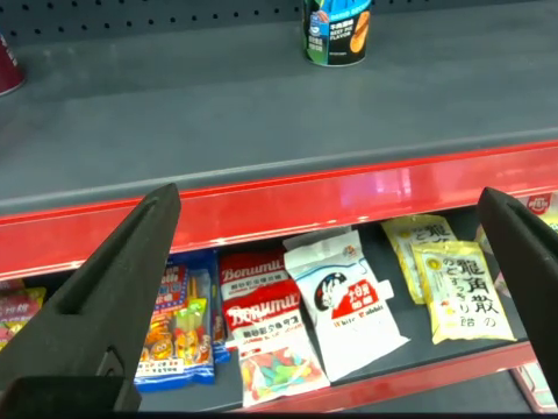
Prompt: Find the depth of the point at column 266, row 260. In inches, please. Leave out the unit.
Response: 27.7

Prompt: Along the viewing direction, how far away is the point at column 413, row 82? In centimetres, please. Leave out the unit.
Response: 34.9

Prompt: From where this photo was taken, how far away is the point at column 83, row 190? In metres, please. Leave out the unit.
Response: 0.256

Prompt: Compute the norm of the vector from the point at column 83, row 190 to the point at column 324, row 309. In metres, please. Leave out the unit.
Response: 0.438

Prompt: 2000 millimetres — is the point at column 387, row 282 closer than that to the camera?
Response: Yes

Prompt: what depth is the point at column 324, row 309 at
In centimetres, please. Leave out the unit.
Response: 60.5

